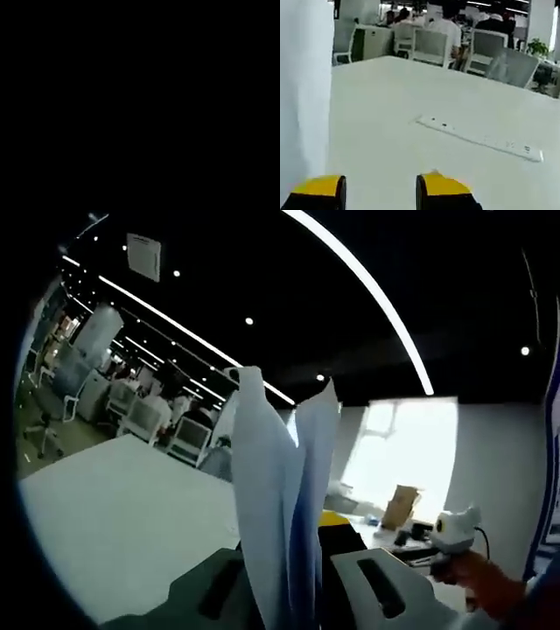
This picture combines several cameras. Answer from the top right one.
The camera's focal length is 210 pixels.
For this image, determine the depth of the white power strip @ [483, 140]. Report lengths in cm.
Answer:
41.6 cm
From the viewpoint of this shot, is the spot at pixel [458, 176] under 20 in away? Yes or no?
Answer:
yes
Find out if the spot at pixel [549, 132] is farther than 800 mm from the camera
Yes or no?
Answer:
no
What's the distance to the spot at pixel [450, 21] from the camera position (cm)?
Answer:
231.0 cm
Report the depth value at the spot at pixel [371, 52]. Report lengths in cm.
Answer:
359.9 cm
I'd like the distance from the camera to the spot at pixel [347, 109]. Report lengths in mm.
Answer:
452 mm
